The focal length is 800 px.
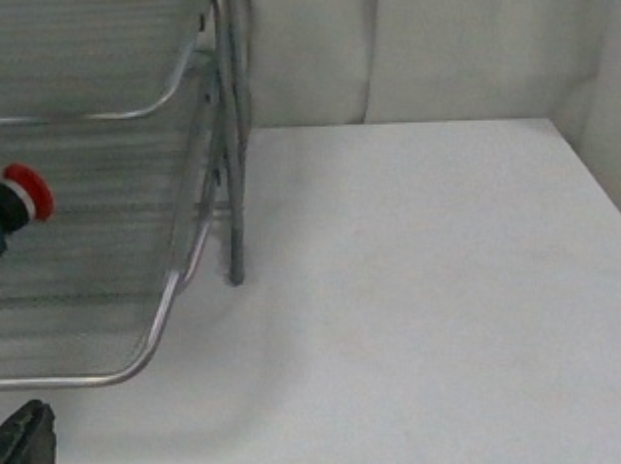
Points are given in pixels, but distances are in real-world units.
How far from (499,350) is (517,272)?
0.311ft

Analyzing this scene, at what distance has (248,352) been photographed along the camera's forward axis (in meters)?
0.522

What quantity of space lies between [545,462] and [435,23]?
0.447 meters

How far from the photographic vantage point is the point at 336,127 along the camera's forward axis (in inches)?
31.96

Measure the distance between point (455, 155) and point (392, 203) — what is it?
0.111 m

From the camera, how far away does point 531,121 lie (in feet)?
2.692

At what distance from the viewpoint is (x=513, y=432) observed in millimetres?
461

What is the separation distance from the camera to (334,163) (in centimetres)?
74.7

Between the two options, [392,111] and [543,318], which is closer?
[543,318]

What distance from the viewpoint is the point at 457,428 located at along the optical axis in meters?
0.464

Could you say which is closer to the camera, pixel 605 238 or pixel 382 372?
pixel 382 372

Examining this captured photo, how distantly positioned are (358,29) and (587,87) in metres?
0.236

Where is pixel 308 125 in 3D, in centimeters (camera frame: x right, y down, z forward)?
(-0.3, -10.9, 81.8)

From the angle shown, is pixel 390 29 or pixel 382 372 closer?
pixel 382 372

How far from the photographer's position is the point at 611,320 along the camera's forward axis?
0.550 meters

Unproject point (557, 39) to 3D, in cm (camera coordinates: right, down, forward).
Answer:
(23.7, -18.6, 77.5)

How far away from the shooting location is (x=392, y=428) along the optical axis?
0.464 m

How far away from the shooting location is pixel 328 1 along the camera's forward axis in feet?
2.417

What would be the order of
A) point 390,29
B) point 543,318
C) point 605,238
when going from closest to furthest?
point 543,318 < point 605,238 < point 390,29

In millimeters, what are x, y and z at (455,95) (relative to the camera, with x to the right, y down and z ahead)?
(144, -137, 806)

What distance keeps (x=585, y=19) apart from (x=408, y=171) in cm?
22.7

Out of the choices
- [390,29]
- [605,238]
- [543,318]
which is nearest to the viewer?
[543,318]
